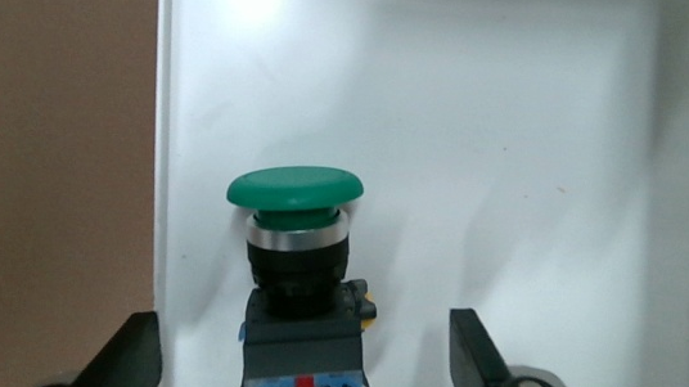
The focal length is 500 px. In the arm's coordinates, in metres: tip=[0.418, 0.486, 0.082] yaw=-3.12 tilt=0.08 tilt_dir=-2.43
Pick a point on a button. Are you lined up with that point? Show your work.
Button: pixel (297, 278)
Where the gripper would land: (304, 319)
Offset right in the image ≈ 0.000 m
Offset up in the image ≈ 0.025 m
Image right, in the arm's axes = (cos(yaw), sin(yaw)) = (cos(-3.12), sin(-3.12)) = (-1.000, -0.022)
Image up, in the arm's axes = (-sin(yaw), cos(yaw)) = (0.022, -1.000)
Move = offset right × image right + offset up × image up = 0.000 × (-1.000, -0.022) + 0.025 × (0.022, -1.000) = (0.001, -0.025) m
Goal = tip + move = (0.418, 0.486) + (0.001, -0.025) = (0.419, 0.461) m
Distance to move = √(0.001² + (-0.025)²) = 0.025 m
Lined up (within 0.02 m)? 0.025 ≥ 0.02, so no
